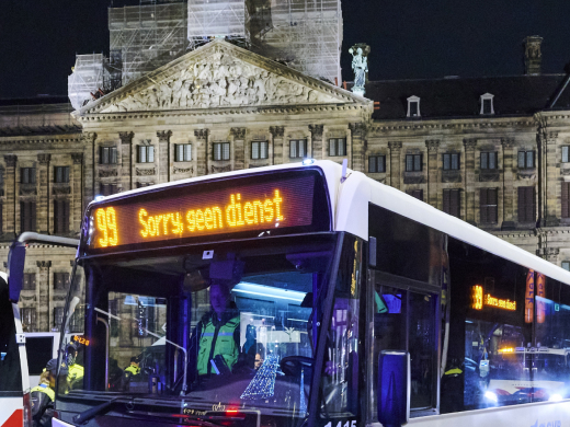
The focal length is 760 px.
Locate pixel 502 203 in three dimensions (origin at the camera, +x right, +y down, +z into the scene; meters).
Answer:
(14.16, -0.68, 48.35)

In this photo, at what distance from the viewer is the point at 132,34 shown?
53401 millimetres

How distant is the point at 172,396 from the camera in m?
4.83

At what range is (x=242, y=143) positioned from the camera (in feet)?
163

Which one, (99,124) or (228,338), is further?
(99,124)

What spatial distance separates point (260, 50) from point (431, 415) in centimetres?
4775

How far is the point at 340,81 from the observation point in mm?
50200

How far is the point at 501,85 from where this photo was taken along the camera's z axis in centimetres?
5230

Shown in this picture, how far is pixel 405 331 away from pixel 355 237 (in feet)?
2.84

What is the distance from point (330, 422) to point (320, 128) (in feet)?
149

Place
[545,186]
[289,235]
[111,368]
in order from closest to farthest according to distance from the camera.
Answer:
1. [289,235]
2. [111,368]
3. [545,186]

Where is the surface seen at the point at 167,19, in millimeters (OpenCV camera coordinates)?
(-7618, -12684, 52513)

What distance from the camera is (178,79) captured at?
50.2 m

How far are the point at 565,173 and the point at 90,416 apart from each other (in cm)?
4673

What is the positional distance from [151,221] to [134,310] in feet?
2.32

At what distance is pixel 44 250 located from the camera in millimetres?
51017

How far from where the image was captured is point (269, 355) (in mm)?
4580

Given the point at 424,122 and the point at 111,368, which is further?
the point at 424,122

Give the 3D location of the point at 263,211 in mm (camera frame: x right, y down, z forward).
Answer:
(-124, -4, 4715)

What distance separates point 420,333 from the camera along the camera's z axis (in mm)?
5069

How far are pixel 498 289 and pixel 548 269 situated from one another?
158 cm

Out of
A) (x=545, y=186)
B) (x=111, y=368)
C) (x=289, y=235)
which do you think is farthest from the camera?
(x=545, y=186)

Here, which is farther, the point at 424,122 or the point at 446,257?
the point at 424,122
